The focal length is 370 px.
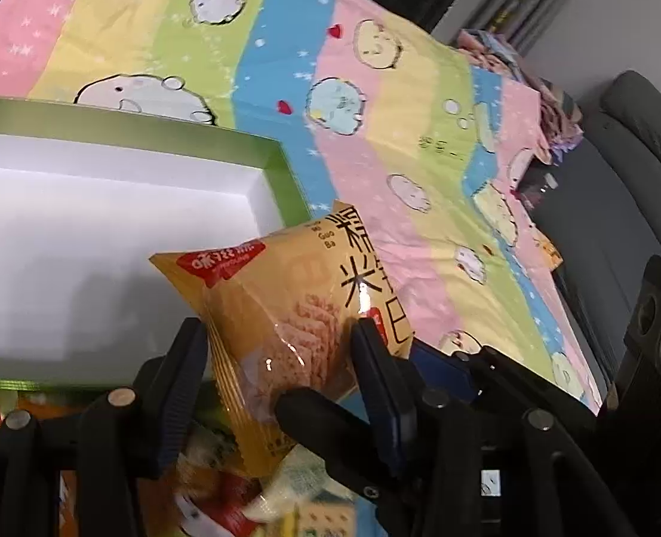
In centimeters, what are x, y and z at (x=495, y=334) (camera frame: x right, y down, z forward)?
(21.7, 8.8, 44.1)

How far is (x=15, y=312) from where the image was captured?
162 mm

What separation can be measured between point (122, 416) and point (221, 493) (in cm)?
13.5

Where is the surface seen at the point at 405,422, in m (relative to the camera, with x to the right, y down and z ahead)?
(0.017, 0.034, 0.075)

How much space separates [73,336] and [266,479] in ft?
0.47

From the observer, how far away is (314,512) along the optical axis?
7.40 inches

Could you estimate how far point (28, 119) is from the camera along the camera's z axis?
0.18 m

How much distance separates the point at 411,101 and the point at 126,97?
1.535 feet

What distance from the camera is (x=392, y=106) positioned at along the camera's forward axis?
0.58 m

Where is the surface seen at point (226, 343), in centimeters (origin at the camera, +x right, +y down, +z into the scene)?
(-3.1, 2.3, 10.5)

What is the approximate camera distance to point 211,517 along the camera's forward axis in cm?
15.3

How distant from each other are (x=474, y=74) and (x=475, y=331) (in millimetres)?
573

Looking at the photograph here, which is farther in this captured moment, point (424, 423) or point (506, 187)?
point (506, 187)

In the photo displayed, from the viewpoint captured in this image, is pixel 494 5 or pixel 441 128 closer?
pixel 441 128

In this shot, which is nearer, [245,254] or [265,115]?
[245,254]

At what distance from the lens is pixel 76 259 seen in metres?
0.21

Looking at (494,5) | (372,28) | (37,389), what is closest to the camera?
(37,389)

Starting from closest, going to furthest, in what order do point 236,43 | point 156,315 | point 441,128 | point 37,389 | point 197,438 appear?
1. point 37,389
2. point 197,438
3. point 156,315
4. point 236,43
5. point 441,128

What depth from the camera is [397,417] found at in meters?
0.07

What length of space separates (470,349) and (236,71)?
0.46m

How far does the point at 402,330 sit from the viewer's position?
0.444 ft

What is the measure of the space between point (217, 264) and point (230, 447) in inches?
5.46

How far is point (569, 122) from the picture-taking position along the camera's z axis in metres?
0.79
